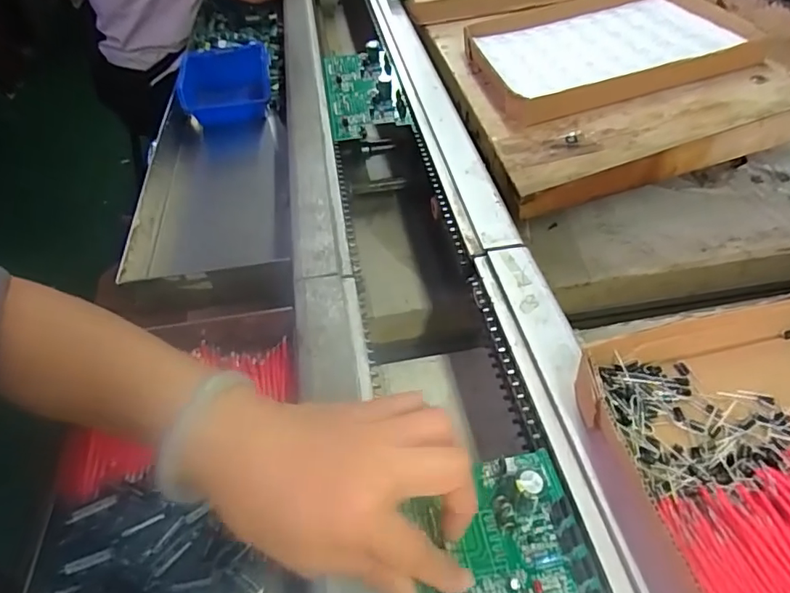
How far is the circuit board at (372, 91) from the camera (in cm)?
66.6
